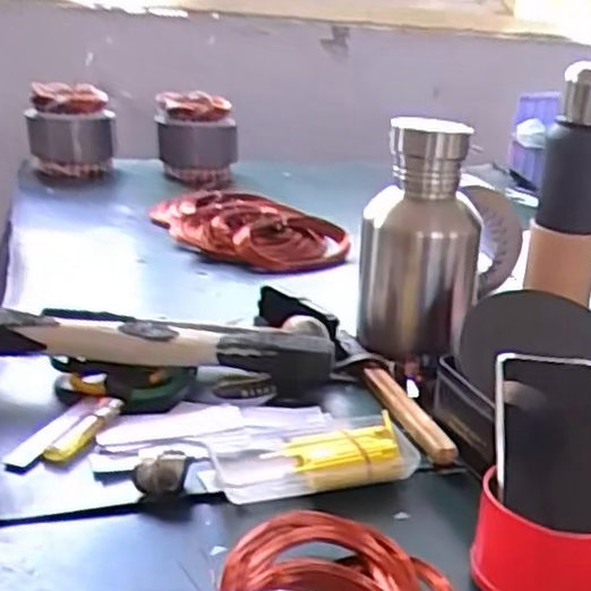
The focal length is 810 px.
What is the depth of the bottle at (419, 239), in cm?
77.7
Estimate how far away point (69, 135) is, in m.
1.388
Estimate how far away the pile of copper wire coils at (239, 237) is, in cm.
115.3
